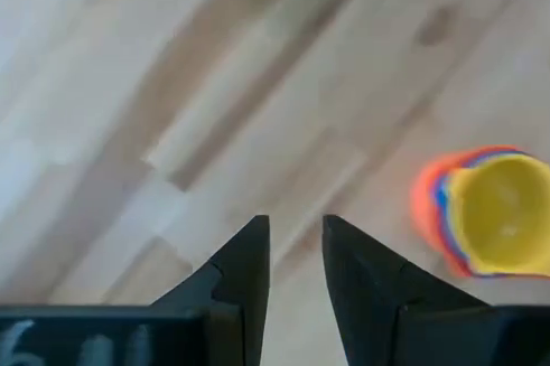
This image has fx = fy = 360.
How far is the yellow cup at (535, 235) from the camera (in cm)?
21.9
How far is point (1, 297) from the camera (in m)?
0.289
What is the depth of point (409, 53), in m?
0.279
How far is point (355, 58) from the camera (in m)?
0.280
